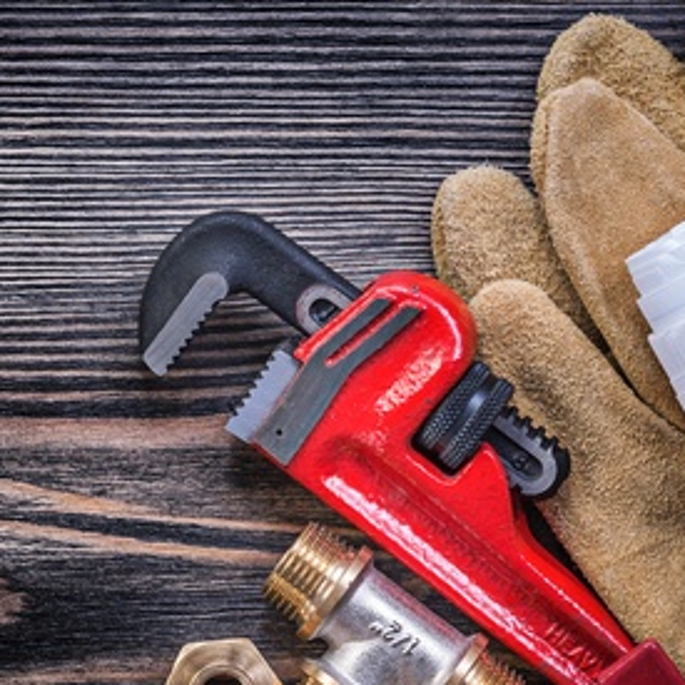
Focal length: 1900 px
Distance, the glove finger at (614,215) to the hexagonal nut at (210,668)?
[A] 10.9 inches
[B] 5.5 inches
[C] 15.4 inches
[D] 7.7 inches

[B]

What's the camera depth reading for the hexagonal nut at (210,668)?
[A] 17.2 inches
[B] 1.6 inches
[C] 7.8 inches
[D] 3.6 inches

[A]

